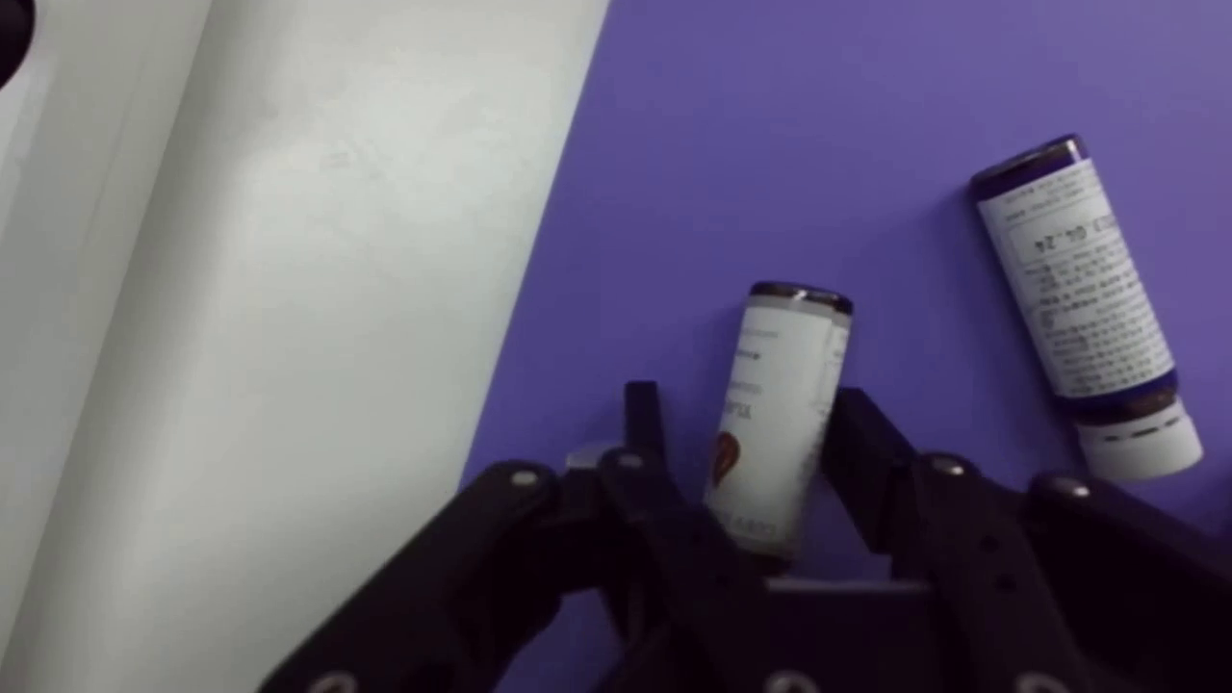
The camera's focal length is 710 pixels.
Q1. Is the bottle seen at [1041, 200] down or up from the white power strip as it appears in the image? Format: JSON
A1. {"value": "down"}

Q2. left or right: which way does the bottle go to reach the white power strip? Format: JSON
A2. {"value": "left"}

